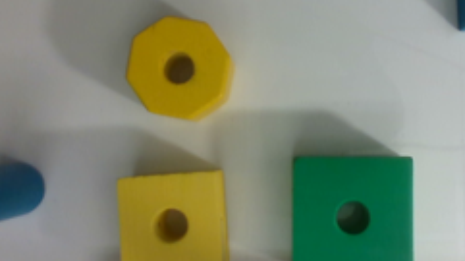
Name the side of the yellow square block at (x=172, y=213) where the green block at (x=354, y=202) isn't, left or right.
left

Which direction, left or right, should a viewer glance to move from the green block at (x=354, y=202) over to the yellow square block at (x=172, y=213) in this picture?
left

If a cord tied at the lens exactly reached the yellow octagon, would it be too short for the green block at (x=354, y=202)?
no

